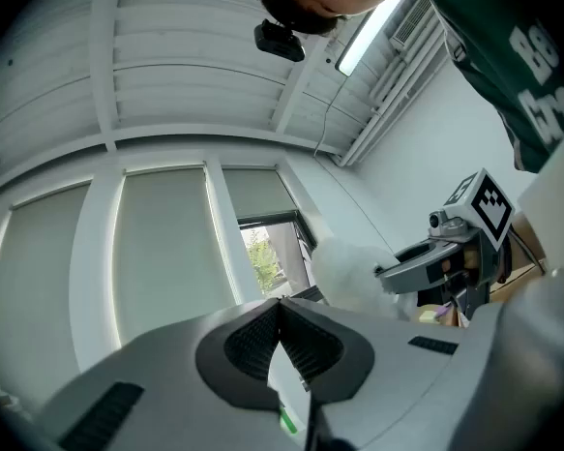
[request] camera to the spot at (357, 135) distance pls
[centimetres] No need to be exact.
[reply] roughly 214 centimetres
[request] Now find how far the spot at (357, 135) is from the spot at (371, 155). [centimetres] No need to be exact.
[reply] roughly 42 centimetres
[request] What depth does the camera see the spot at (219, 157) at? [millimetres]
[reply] roughly 1294 millimetres
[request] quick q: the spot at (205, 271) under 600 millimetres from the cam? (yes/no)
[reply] no
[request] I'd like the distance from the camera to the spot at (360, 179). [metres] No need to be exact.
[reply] roughly 2.28 metres
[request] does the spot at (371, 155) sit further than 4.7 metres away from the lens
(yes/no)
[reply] no
